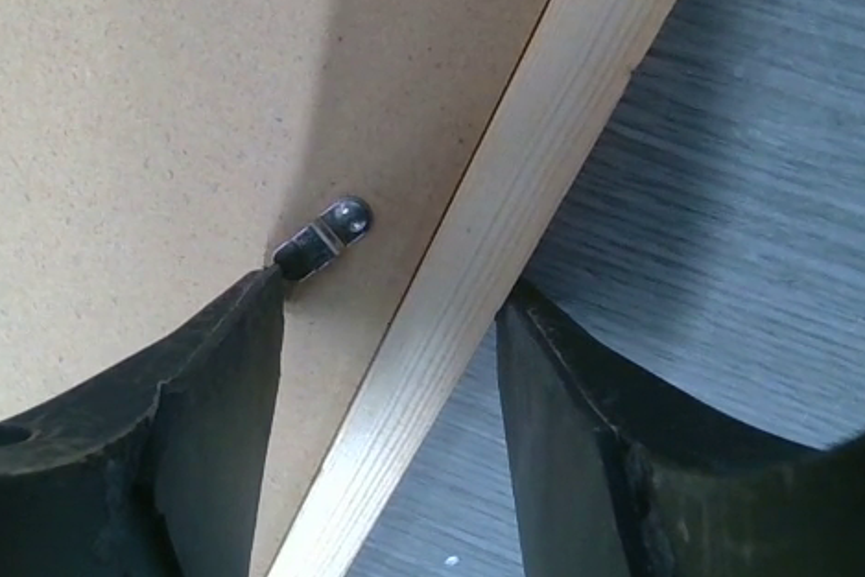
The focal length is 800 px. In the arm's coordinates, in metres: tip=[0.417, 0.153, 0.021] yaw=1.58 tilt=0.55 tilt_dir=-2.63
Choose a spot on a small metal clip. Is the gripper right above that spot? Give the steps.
Small metal clip: at (343, 223)
Spot straight below the gripper: (396, 268)
Gap right in the picture ≈ -0.010 m
Gap up in the picture ≈ 0.009 m
Picture right, in the arm's axes = (cos(yaw), sin(yaw)) = (cos(1.58), sin(1.58)) = (-0.009, 1.000)
Picture up, in the arm's axes = (-sin(yaw), cos(yaw)) = (-1.000, -0.009)
Move = gap right × picture right + gap up × picture up = -0.010 × (-0.009, 1.000) + 0.009 × (-1.000, -0.009) = (-0.009, -0.010) m
New position = tip + move = (0.417, 0.153) + (-0.009, -0.010) = (0.408, 0.143) m
Length of the move = √((-0.009)² + (-0.010)²) = 0.013 m
Lined up (within 0.02 m)? 0.013 < 0.02, so yes
